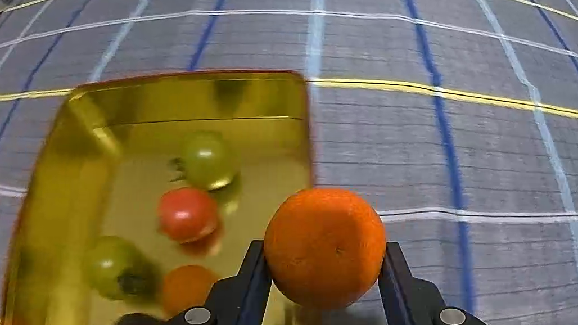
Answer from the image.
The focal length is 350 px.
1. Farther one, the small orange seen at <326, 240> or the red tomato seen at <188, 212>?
red tomato
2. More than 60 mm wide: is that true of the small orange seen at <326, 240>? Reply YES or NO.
NO
